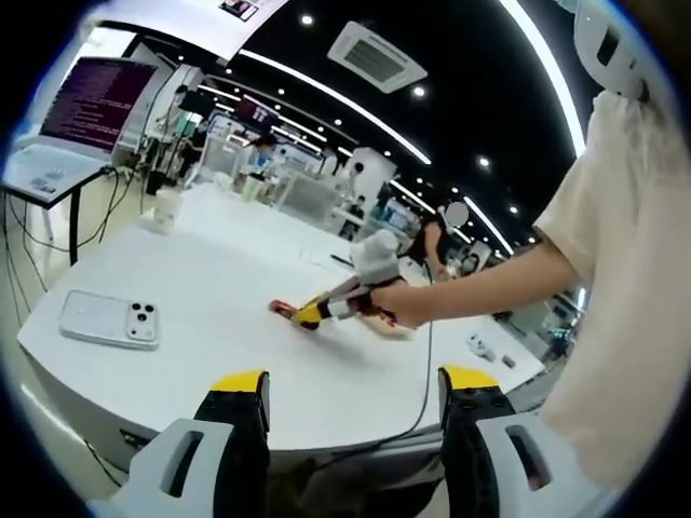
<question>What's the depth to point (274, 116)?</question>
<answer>approximately 8.0 feet</answer>
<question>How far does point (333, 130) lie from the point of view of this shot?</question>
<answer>approximately 16.8 feet</answer>
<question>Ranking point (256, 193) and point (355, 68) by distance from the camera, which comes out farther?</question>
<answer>point (355, 68)</answer>
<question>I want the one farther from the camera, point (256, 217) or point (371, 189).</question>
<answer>point (371, 189)</answer>
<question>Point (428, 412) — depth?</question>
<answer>approximately 1.1 feet</answer>
